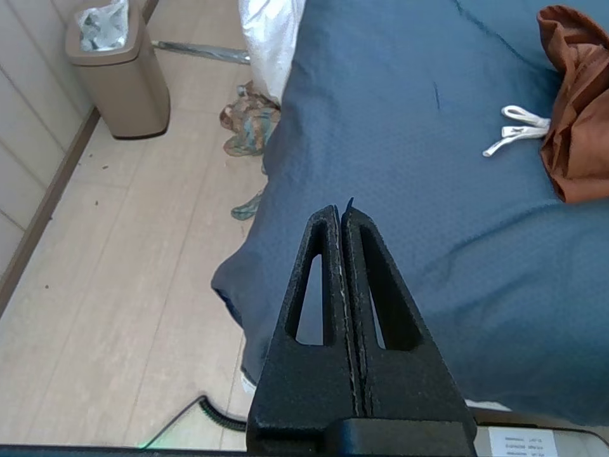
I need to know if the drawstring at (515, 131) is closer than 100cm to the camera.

Yes.

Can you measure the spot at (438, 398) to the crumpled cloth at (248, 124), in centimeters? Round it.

Approximately 120cm.

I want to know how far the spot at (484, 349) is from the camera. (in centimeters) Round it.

43cm.

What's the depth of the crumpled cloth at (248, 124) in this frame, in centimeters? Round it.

Approximately 121cm.

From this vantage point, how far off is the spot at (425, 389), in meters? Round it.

The camera is 0.07m from the spot at (425, 389).

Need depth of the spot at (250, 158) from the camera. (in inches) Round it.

46in, roughly.

